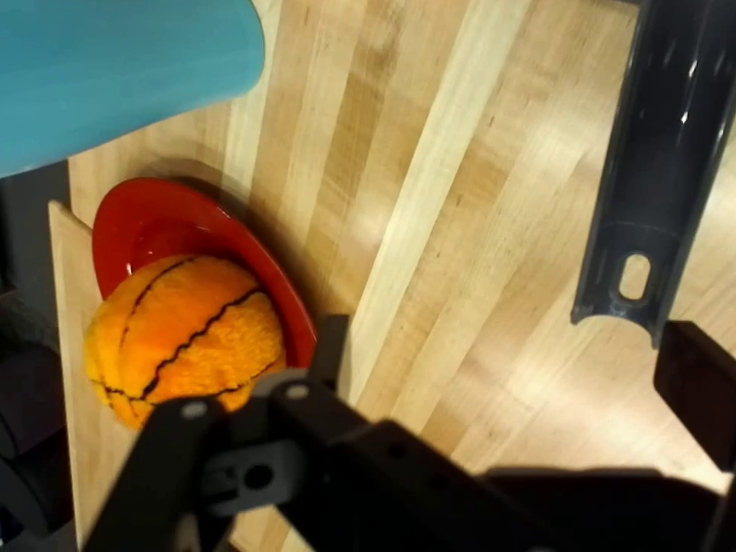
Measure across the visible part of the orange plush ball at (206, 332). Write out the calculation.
Actual size ≈ 12.9 cm
Endpoints: (85, 355), (278, 319)
Apparent size = sqrt((278 - 85)^2 + (355 - 319)^2) = 196 px
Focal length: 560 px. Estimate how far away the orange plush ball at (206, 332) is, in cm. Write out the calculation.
Depth = focal length * actual size / apparent size = 560 * 12.9 / 196 = 36.9 cm
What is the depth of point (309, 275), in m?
0.391
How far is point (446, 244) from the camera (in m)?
0.320
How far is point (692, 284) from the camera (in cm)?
25.8
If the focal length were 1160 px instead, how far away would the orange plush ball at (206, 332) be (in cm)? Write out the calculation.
Depth = focal length * actual size / apparent size = 1160 * 12.9 / 196 = 76.3 cm
